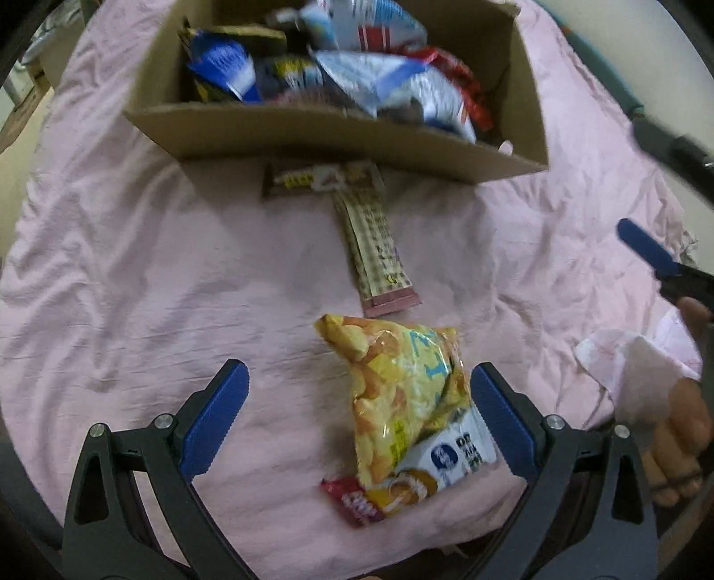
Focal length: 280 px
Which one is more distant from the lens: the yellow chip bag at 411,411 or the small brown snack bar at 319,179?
small brown snack bar

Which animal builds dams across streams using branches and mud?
Beavers build dams across streams using branches and mud.

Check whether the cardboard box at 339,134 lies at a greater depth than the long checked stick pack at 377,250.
No.

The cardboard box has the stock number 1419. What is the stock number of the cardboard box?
The cardboard box's stock number is 1419.

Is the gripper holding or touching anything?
The gripper is open around a yellow bag and a white packet but does not appear to be gripping anything.

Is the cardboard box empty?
No, it has packets in it.

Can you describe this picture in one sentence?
A gripper with blue pads is open over a yellow bag and some snack packets on a pink cloth, with a cardboard box full of more packets behind them.

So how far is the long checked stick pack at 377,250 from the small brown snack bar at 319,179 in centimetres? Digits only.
6.3

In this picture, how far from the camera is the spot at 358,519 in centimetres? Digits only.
11.9

